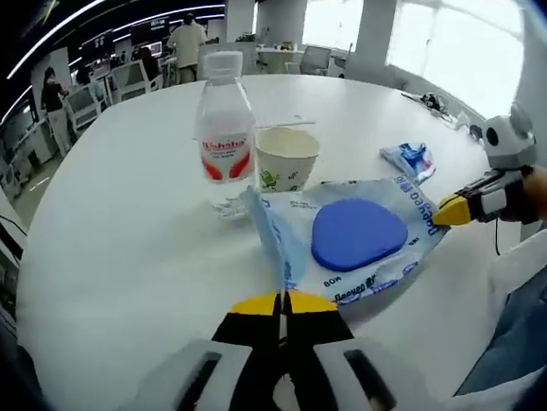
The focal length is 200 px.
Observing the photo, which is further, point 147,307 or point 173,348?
point 147,307

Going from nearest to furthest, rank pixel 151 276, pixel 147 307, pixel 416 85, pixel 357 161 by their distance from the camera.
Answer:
pixel 147 307 → pixel 151 276 → pixel 357 161 → pixel 416 85

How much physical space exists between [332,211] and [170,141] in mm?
350

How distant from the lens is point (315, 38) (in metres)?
2.958

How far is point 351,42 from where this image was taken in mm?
2245

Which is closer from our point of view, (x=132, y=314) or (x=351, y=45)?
(x=132, y=314)

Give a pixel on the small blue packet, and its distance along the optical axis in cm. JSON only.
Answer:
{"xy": [409, 160], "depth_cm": 31.9}

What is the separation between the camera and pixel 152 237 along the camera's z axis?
0.688 feet

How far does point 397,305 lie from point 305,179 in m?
0.179

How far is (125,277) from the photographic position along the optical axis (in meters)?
0.170

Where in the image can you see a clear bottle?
(223, 130)

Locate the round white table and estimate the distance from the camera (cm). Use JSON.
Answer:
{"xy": [116, 235], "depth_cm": 20.4}

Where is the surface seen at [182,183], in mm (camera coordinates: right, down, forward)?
(-135, -32, 274)

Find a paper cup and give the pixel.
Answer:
[285, 156]

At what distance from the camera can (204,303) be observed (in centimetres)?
16.6

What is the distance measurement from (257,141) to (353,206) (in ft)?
0.408

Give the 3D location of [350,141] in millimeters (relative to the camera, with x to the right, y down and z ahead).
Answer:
(165, -138, 389)

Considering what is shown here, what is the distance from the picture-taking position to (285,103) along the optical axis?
0.520m

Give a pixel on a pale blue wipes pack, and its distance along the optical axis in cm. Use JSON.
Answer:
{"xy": [296, 229], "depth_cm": 17.3}

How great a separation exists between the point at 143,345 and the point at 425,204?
0.336 m

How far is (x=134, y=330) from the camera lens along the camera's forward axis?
0.133 meters

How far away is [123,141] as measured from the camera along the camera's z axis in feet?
1.216
